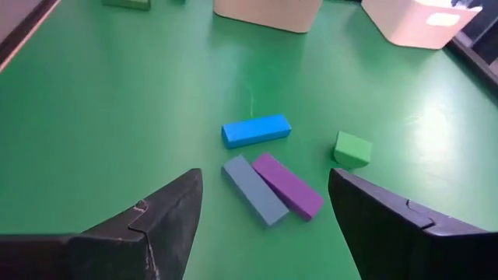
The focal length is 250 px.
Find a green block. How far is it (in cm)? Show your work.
Position in the image: (352, 148)
Edges: (334, 146), (370, 158)
Size in pixels = √((370 - 334)² + (158 - 146)²) = 38 px
Real size ≈ 4.0 cm
Distance = focal length × real size / size in pixels = 250 × 4.0 / 38 = 26.3 cm
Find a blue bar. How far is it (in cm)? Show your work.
Position in the image: (256, 129)
Edges: (221, 138), (288, 123)
Size in pixels = √((288 - 221)² + (138 - 123)²) = 69 px
Real size ≈ 7.8 cm
Distance = focal length × real size / size in pixels = 250 × 7.8 / 69 = 28.3 cm
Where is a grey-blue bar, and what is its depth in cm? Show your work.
Position in the image: (254, 189)
Edges: (228, 160), (279, 220)
Size in pixels = √((279 - 228)² + (220 - 160)²) = 79 px
Real size ≈ 7.4 cm
Distance = focal length × real size / size in pixels = 250 × 7.4 / 79 = 23.4 cm
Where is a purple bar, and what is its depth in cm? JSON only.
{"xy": [288, 185], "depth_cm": 24.1}
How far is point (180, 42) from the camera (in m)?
0.388
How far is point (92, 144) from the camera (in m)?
0.256
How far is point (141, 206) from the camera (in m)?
0.070
